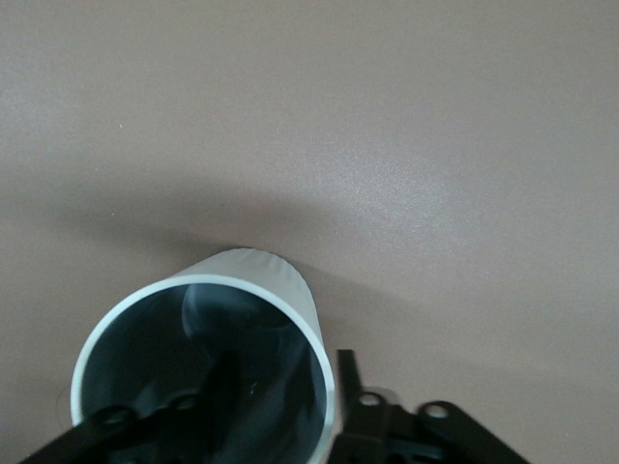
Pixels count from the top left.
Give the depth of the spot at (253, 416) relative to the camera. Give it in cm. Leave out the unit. 16.0
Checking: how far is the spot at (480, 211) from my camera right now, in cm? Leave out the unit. 20.6
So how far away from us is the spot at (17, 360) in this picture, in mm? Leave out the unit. 206
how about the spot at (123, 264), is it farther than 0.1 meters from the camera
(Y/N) Y
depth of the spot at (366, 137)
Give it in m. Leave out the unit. 0.201
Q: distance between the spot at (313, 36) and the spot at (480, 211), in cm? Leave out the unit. 13.0
